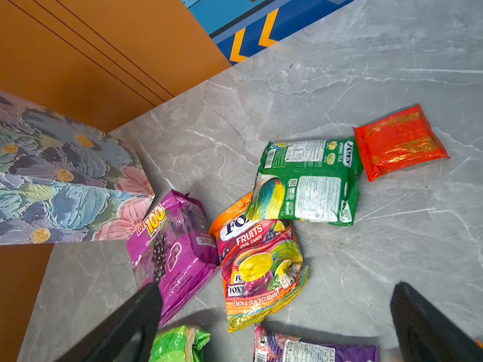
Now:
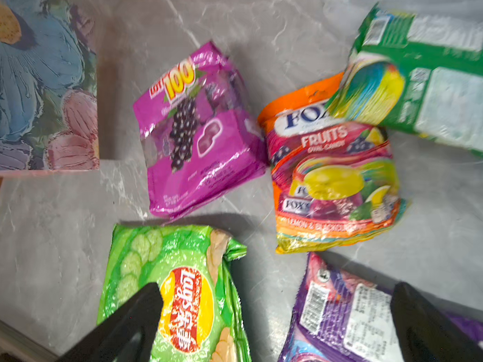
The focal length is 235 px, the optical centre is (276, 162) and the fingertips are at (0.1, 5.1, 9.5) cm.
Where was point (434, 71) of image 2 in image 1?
[299, 178]
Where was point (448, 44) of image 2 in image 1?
[306, 159]
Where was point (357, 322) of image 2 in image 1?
out of view
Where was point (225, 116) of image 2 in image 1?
[183, 238]
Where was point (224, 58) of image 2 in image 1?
[184, 196]
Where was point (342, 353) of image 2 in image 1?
out of view
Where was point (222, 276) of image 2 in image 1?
out of view
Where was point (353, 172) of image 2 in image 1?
[266, 256]
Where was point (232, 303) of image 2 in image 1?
out of view
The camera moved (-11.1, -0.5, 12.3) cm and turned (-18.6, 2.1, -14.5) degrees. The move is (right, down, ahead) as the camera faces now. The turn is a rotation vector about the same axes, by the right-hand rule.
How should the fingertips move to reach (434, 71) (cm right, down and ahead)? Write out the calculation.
Match in image 1: (299, 178)
Lens distortion: small
Without the rotation = (299, 178) rotated by (18.6, -2.1, 14.5) degrees = (296, 106)
Disparity in x = 296 - 434 = -138 px
Pixels from centre = 296 - 276 = 20 px
Depth = (focal length · move right - pixels from centre · move ahead) / disparity = (235 · (-11.1) - 20 · 12.3) / (-138) = (-2608.5 - 246) / (-138) = -2854.5 / (-138) = 20.7 cm
Right of the camera ≈ 14.0 cm
Down from the camera ≈ -7.5 cm
From the fingertips = (right, down, depth) - fingertips = (14.0, -7.5, 20.7) - (0.1, 5.1, 9.5) = (13.9, -12.6, 11.2) cm
Between the fingers? no
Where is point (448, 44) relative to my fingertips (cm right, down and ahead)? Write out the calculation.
Match in image 1: (306, 159)
Lens distortion: small
Without the rotation = (306, 159) rotated by (18.6, -2.1, 14.5) degrees = (308, 88)
Disparity in x = 308 - 448 = -140 px
Pixels from centre = 308 - 276 = 32 px
Depth = (focal length · move right - pixels from centre · move ahead) / disparity = (235 · (-11.1) - 32 · 12.3) / (-140) = (-2608.5 - 393.6) / (-140) = -3002.1 / (-140) = 21.4 cm
Right of the camera ≈ 15.8 cm
Down from the camera ≈ -10.0 cm
From the fingertips = (right, down, depth) - fingertips = (15.8, -10.0, 21.4) - (0.1, 5.1, 9.5) = (15.7, -15.1, 11.9) cm
Between the fingers? no
